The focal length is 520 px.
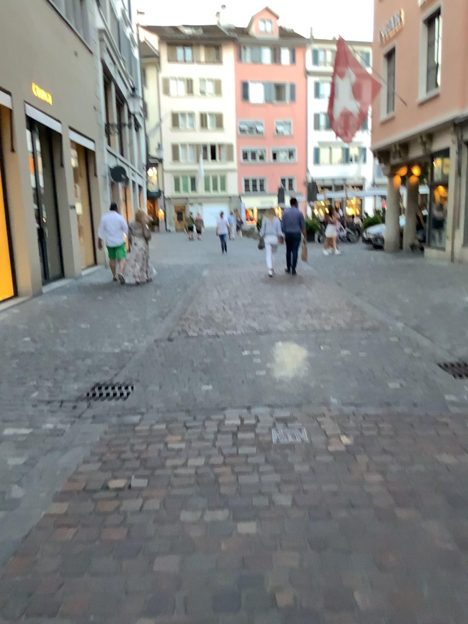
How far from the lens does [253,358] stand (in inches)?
190

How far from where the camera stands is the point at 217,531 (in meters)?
2.19

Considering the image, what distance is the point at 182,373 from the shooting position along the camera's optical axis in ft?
14.9

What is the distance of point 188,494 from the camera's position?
2502mm

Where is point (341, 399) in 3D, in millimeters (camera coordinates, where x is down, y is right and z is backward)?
(687, 786, -3760)

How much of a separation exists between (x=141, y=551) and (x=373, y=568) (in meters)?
0.90

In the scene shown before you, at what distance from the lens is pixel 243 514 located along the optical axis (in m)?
2.31

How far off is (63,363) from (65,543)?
296 cm

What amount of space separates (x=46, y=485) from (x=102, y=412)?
106 cm

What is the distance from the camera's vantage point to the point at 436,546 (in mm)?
2049

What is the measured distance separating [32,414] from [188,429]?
1.23m

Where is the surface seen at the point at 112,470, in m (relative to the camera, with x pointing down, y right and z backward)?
(0.90, -0.66, -2.81)

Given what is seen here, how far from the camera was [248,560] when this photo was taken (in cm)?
199

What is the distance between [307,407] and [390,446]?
0.78 m

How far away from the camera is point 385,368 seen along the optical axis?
14.5 ft

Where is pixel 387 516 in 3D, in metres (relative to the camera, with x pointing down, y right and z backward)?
(0.92, 0.67, -2.25)

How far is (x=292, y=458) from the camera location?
9.35ft
